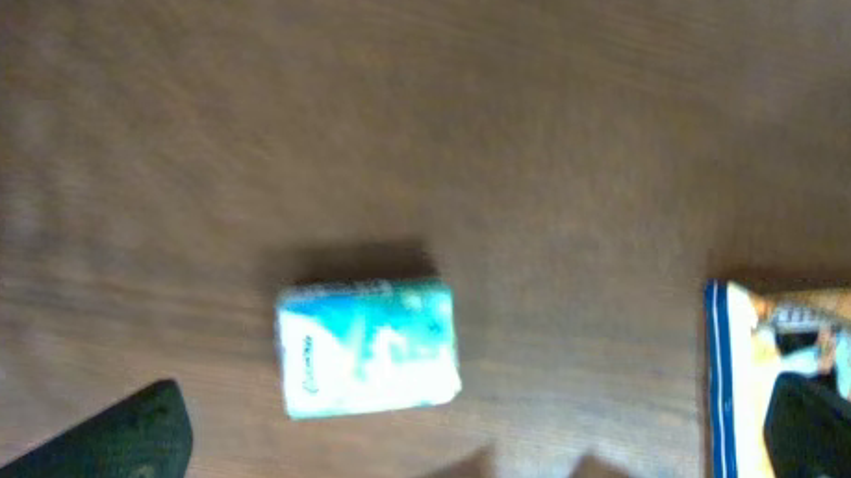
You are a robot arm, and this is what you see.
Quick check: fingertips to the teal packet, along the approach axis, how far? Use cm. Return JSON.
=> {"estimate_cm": 13}
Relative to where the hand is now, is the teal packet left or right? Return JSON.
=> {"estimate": "left"}
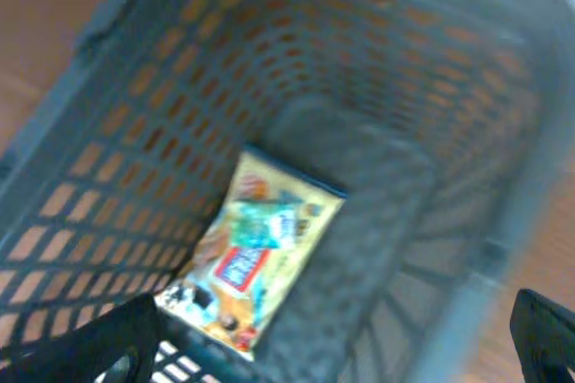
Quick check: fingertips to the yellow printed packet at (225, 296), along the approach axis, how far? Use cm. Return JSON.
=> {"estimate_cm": 23}
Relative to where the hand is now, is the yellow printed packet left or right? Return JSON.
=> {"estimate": "left"}
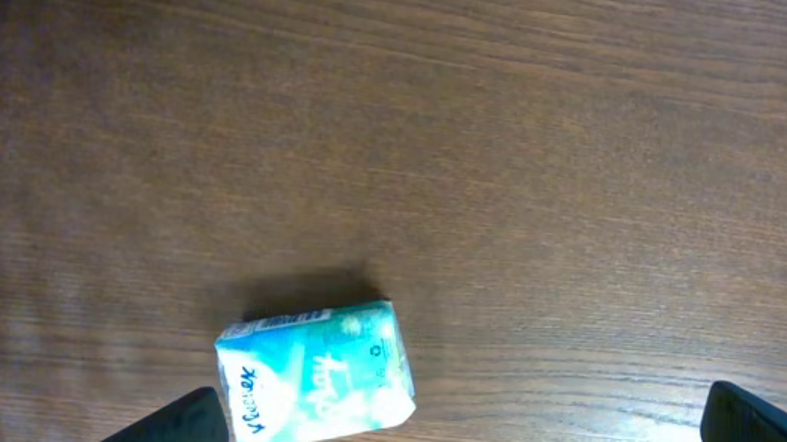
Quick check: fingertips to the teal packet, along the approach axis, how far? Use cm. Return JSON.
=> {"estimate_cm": 9}
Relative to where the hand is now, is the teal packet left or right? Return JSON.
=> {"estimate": "left"}
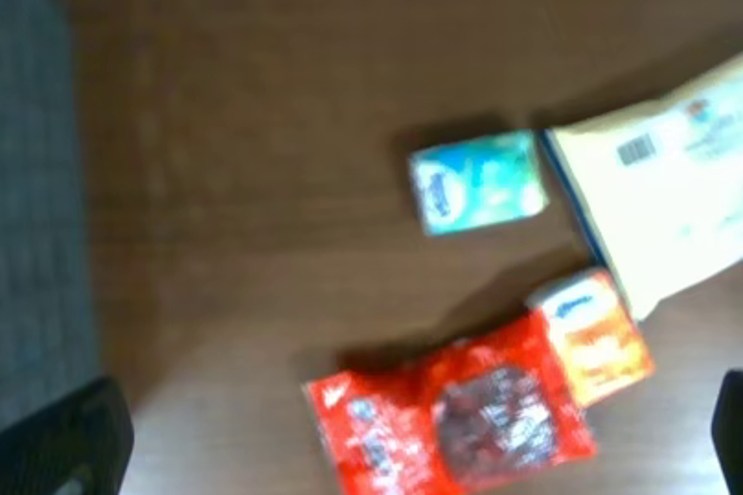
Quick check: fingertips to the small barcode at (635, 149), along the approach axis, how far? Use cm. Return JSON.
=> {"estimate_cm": 27}
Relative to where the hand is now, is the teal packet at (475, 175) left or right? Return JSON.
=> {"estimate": "right"}
